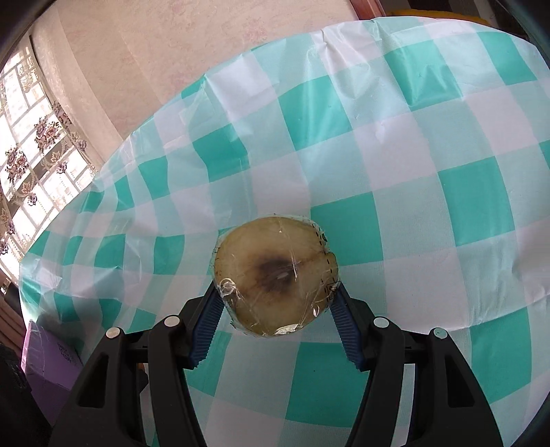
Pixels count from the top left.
1. Tell me if point [333, 244] is farther away than point [117, 134].
nope
2. Is the separation between point [331, 60] and the camera under 10 inches?
yep
3. Find the distance between point [139, 262] and the camera.
Roughly 10.4 inches from the viewpoint.
